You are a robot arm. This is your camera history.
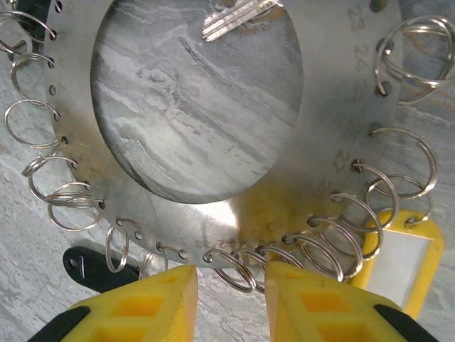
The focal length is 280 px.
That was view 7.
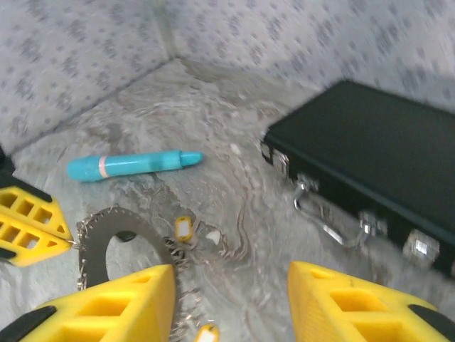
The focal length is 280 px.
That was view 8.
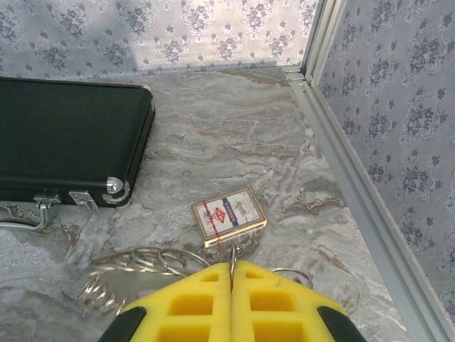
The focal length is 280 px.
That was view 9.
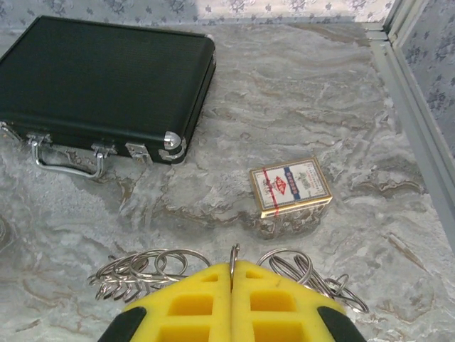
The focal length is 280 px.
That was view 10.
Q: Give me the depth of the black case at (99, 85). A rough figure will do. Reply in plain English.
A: Its depth is about 14 in.
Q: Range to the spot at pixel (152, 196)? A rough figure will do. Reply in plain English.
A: About 14 in.
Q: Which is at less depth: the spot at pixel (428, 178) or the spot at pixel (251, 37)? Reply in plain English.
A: The closer one is the spot at pixel (428, 178).
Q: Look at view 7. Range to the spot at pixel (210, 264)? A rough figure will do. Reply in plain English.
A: 4 in, roughly.
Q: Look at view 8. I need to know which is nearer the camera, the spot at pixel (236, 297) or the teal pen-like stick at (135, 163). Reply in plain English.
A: I'd say the spot at pixel (236, 297).
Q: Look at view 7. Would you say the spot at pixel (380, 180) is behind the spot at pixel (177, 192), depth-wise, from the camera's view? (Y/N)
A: N
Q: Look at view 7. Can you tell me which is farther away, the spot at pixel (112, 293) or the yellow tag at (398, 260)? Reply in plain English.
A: I think the yellow tag at (398, 260).
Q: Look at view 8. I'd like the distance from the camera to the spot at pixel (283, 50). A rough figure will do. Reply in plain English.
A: I'd say 25 in.
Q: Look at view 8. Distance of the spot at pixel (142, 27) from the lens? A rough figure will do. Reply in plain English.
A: Depth: 31 in.
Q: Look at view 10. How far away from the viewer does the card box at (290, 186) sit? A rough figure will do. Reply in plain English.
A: Around 13 in.
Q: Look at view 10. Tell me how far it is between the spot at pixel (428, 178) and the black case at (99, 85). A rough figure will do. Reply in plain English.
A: Best guess: 18 in.
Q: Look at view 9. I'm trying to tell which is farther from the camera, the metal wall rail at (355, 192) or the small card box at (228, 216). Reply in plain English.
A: the metal wall rail
